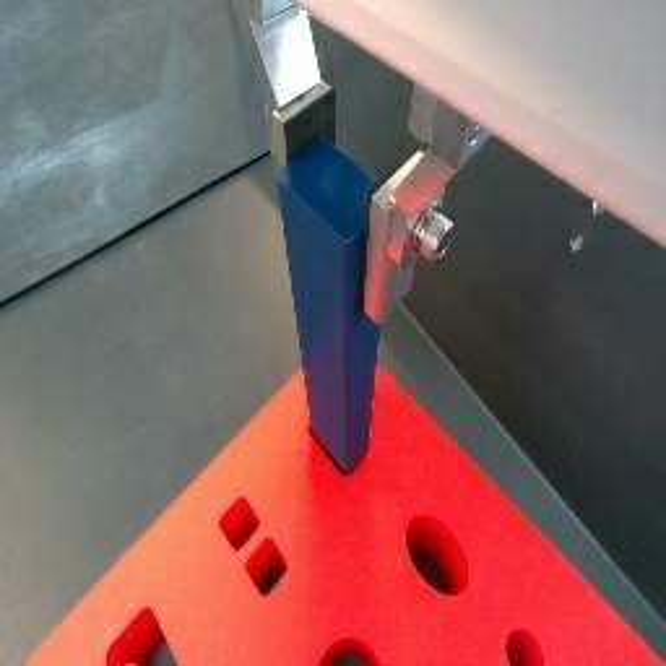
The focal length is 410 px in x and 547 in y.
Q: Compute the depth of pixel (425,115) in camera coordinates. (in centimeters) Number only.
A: 11.2
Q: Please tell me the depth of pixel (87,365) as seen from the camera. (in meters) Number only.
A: 0.346
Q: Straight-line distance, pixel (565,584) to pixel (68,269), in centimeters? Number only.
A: 44.8
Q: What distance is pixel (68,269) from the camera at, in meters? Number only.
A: 0.397
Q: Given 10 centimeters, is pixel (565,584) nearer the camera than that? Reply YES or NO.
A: NO
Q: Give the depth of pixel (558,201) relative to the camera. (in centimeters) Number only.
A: 24.5
